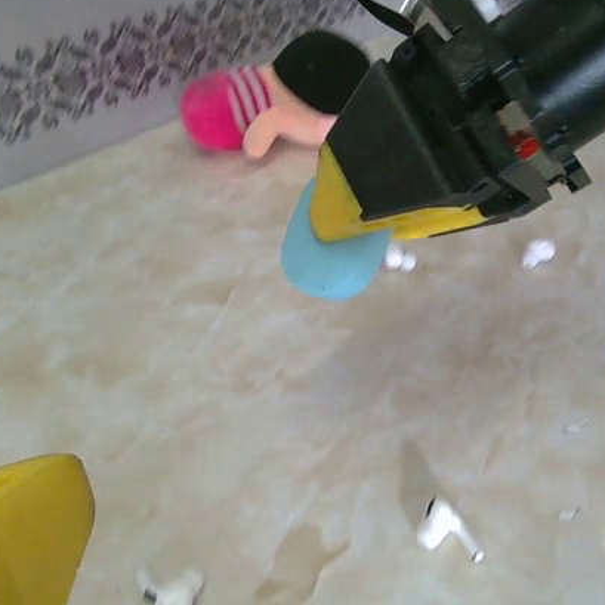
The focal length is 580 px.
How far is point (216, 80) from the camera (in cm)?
51.4
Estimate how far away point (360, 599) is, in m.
0.25
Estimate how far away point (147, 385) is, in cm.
34.0
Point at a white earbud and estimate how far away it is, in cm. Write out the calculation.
Pixel: (443, 521)
Edges: (423, 519), (477, 543)
Size in pixels = sqrt((477 - 423)^2 + (543 - 519)^2) = 59 px
Physical size: about 2.7 cm
Distance from the camera = focal length * physical size / size in pixels = 580 * 2.7 / 59 = 26.5 cm
